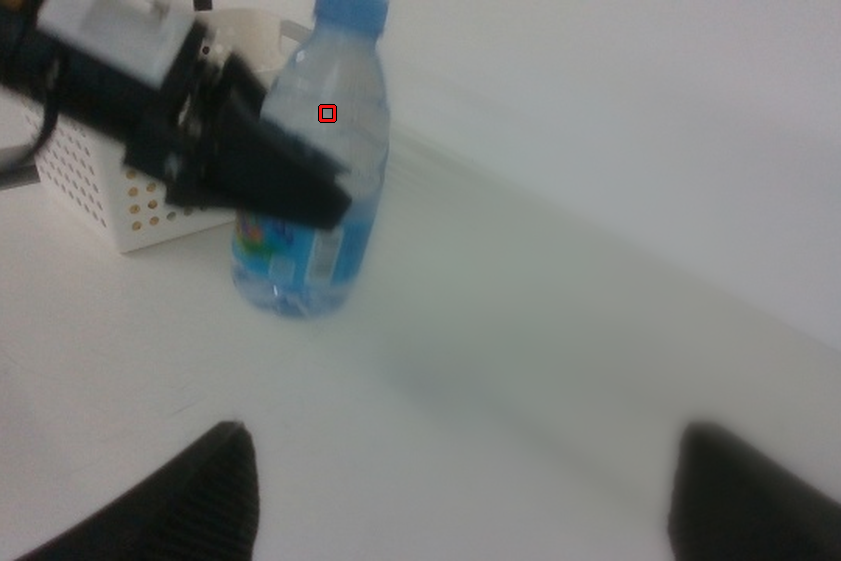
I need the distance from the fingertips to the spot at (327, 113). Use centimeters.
22.2 cm.

